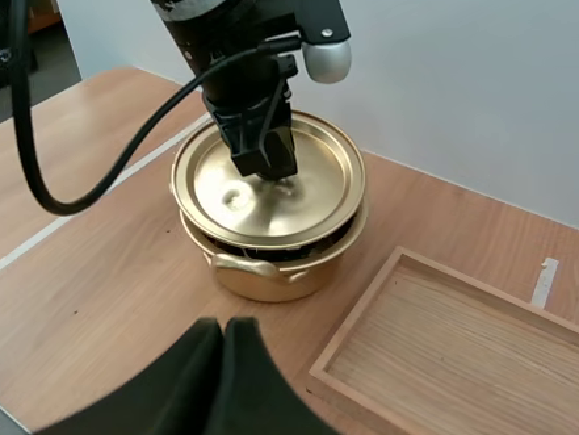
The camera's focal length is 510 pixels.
Between the spot at (177, 16) and the spot at (448, 108), the nearer to the camera turns out to be the spot at (177, 16).
Straight-line distance, the spot at (521, 170) to the spot at (42, 164): 546 millimeters.
From the look of it, the spot at (521, 170) is 534 millimeters from the camera.
The spot at (42, 164) lies at roughly 608 millimeters from the camera.
